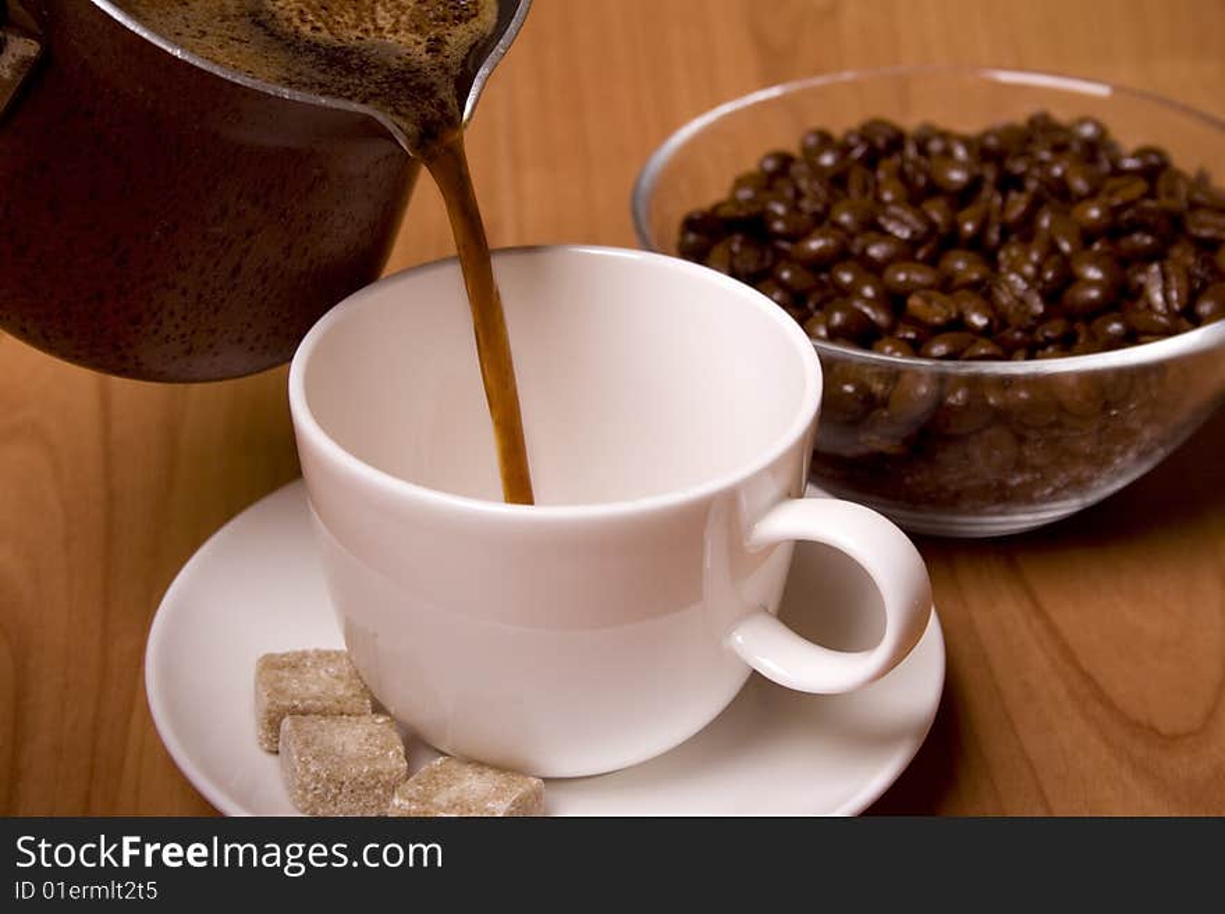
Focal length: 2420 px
- the white ceramic cup depth (from camera) (millimeters): 390
- the white saucer depth (from camera) (millimeters): 430
- the cup handle at <884, 576> depth (from camera) (millimeters): 401
- the brown sugar cube at <467, 792> depth (from camera) (millimeters): 415
- the point at <898, 298> depth (from camera) (millimeters): 524
- the cup rim at <556, 512> depth (from camera) (millimeters): 389
- d(the point at <982, 505>, the white saucer at <685, 781>) (millimeters): 109
- depth to the point at <1157, 292> (millimeters): 520
